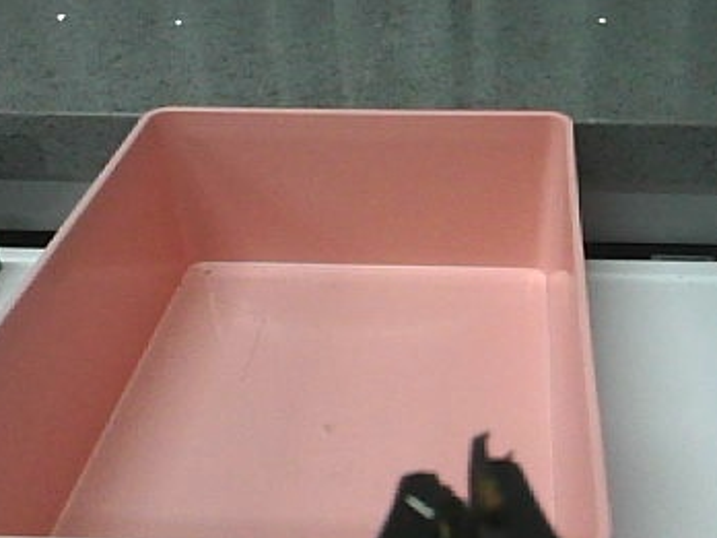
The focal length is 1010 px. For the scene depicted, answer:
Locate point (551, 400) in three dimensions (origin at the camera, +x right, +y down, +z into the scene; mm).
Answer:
(95, 65, 493)

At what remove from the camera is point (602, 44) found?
670 mm

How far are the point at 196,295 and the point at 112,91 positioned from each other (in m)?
0.139

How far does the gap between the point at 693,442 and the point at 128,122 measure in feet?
1.190

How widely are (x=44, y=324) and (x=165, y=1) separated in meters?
0.398

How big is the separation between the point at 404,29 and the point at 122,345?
31.3 centimetres

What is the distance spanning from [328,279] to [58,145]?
178 millimetres

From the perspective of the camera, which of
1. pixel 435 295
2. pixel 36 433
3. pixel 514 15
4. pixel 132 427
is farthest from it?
pixel 514 15

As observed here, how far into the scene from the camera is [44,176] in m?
0.635

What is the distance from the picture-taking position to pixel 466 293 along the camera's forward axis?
58.8 cm

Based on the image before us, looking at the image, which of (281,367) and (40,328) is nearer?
(40,328)

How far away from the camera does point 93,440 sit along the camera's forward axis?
0.495m

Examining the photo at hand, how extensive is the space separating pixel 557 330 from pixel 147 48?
35.8 cm

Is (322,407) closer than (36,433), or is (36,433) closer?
(36,433)

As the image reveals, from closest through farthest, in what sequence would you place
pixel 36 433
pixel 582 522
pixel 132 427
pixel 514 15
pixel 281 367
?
pixel 582 522 < pixel 36 433 < pixel 132 427 < pixel 281 367 < pixel 514 15

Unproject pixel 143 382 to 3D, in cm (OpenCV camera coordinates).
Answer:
(-11.0, 5.8, 53.6)

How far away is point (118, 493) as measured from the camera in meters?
0.471

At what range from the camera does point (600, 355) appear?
539 mm

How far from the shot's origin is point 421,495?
105 mm

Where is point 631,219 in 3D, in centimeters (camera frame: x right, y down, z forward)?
(16.8, -3.1, 61.4)

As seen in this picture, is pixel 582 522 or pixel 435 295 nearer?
pixel 582 522

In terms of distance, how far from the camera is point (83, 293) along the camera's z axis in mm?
489

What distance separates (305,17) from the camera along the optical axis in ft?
2.422
